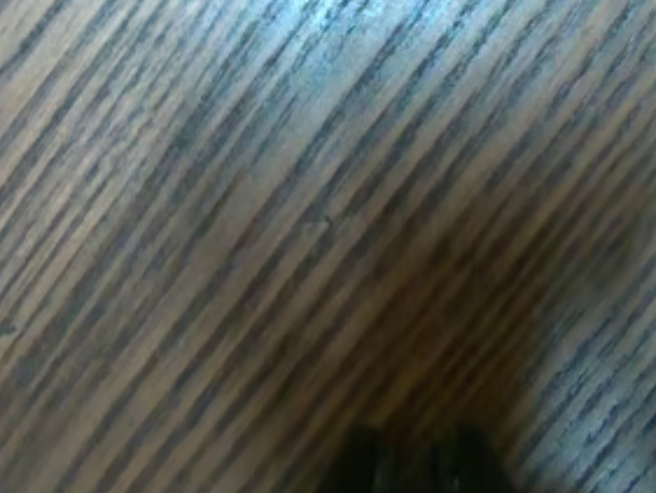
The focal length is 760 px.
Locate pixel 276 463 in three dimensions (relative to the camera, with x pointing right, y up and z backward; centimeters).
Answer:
(-0.6, -2.8, -10.2)

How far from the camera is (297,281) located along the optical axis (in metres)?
0.097

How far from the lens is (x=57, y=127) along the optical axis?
98 millimetres

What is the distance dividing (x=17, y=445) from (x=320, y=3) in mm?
69

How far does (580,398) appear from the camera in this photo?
96mm

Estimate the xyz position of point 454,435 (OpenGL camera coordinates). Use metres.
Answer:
(0.015, -0.022, -0.090)

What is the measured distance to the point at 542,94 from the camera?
0.090 meters

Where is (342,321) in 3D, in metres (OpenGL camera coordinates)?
(0.002, -0.009, -0.098)

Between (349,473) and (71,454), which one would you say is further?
(71,454)

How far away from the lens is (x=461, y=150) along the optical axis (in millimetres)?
92

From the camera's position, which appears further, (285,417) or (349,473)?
(285,417)

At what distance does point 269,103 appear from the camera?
0.094 meters

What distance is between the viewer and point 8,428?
10.5cm

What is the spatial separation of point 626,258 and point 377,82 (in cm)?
3.8

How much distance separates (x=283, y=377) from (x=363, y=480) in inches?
0.97

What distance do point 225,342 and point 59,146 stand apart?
0.032 m

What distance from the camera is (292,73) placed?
0.093m

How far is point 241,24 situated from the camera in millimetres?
93
